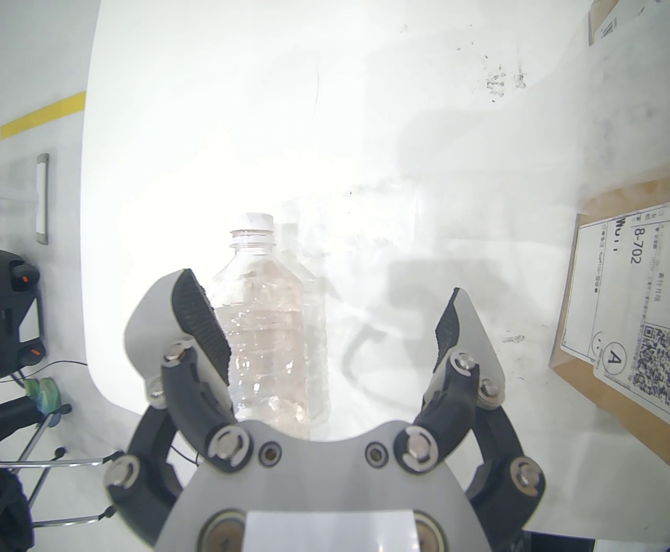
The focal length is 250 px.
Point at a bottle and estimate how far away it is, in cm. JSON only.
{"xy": [287, 232], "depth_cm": 20.0}
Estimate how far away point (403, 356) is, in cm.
18.4
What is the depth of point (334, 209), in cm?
18.8
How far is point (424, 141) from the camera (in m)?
0.166
